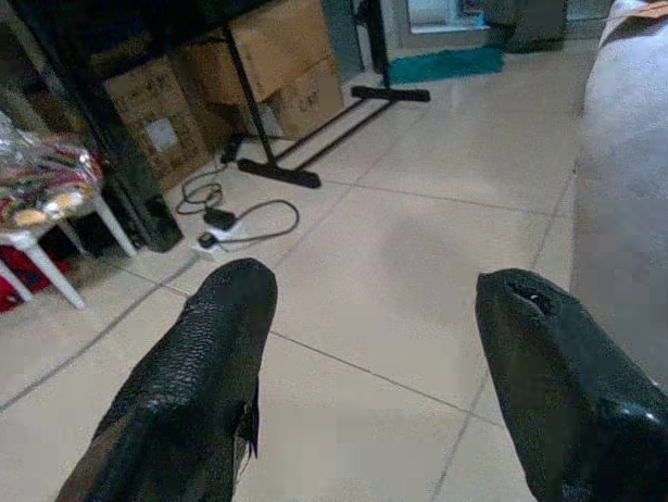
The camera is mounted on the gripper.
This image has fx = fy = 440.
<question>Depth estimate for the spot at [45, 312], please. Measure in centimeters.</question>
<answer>115.0 cm.</answer>
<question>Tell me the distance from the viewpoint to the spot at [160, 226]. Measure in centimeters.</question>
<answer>121.9 cm.</answer>
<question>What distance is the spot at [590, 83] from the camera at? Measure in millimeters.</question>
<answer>334 mm.</answer>
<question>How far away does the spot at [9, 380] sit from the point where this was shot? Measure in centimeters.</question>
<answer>98.6 cm.</answer>
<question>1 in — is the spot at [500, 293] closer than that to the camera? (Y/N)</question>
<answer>N.</answer>
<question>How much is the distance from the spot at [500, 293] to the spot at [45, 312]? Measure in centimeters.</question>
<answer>132.5 cm.</answer>
